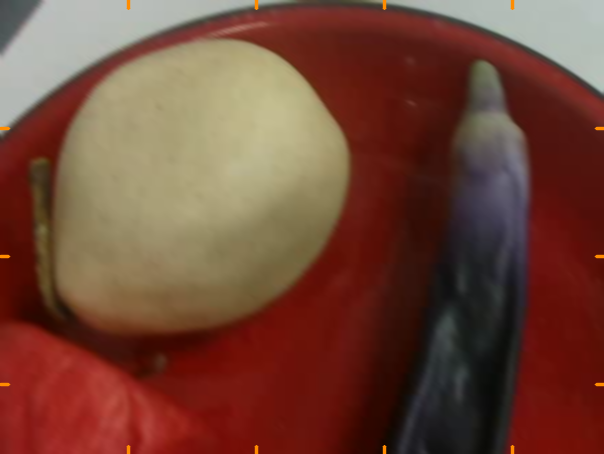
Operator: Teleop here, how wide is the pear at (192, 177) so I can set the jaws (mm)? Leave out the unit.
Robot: 86
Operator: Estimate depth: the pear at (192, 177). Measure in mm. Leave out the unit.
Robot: 210
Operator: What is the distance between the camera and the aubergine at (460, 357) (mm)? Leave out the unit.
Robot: 236
